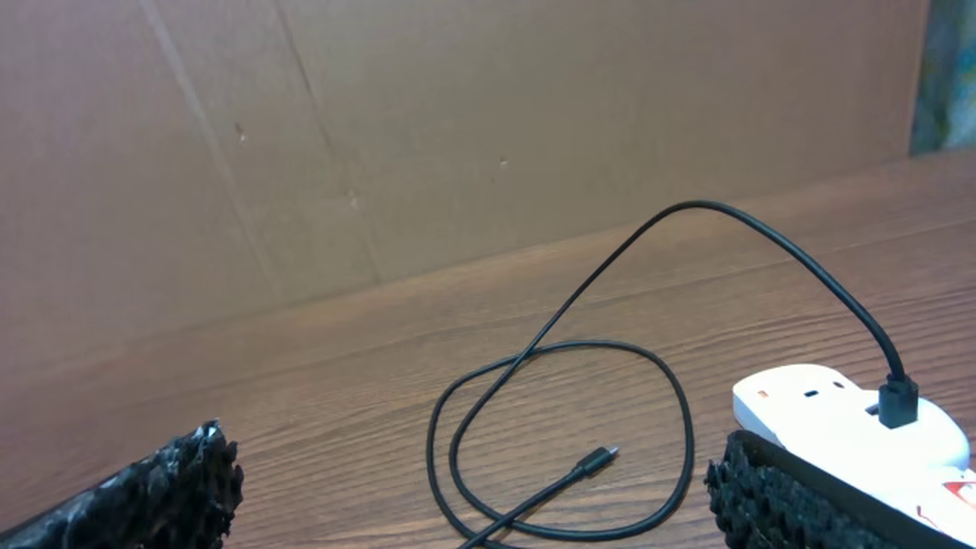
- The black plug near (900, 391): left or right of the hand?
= right
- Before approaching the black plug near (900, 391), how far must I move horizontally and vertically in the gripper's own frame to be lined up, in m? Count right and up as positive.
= [0.175, -0.060]
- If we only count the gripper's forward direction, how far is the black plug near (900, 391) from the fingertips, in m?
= 0.097
